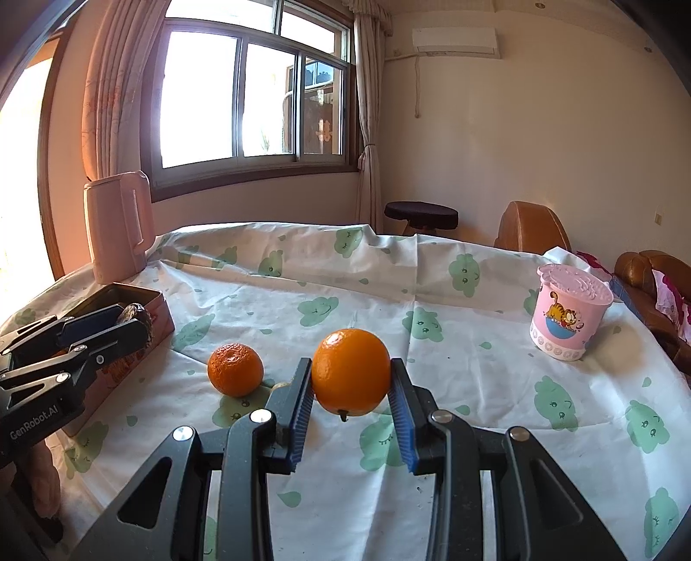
**Question:** For the stool located at (x=421, y=214) and the pink cartoon cup located at (x=570, y=317), whose distance to the camera is larger? Answer in a sentence.
**Answer:** The farther one is the stool.

**Question:** Of the mandarin located at (x=236, y=369) and pixel (x=417, y=237), which one is farther from the camera? Answer in a sentence.
**Answer:** Pixel (x=417, y=237) is farther.

**Question:** Depth estimate for pixel (x=422, y=426), please. Use cm. Tell me briefly.
**Answer:** 7.3 centimeters from the camera.

**Question:** Which one is closer up, pixel (x=266, y=448) or pixel (x=369, y=338)? Tell me briefly.
**Answer:** Pixel (x=266, y=448), it seems.

**Question:** What's the camera's distance to pixel (x=432, y=93) (cm)? Answer in a sentence.
**Answer:** The depth is 180.1 centimeters.

**Question:** Of pixel (x=224, y=153) and pixel (x=445, y=188), which is a longer way from the camera? Answer in a sentence.
**Answer:** The more distant is pixel (x=445, y=188).

